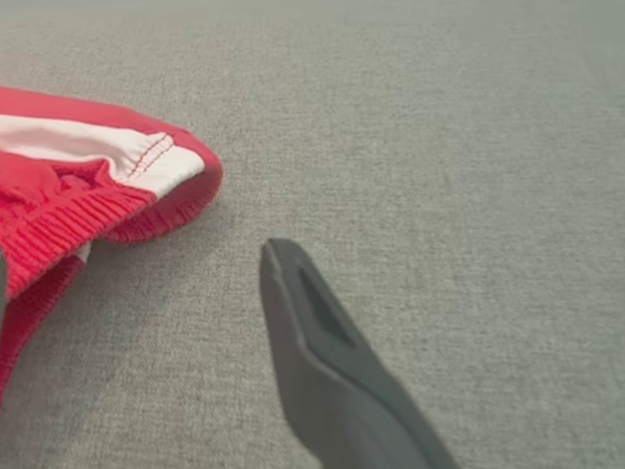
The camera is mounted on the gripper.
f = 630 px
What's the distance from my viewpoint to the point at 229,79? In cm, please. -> About 28 cm
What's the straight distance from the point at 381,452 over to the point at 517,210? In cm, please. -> About 16 cm
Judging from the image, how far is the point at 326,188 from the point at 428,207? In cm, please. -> About 3 cm
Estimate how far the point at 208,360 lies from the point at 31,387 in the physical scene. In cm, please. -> About 5 cm
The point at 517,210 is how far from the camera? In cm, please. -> About 22 cm
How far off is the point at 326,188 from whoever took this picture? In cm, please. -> About 22 cm
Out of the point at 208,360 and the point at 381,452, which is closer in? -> The point at 381,452
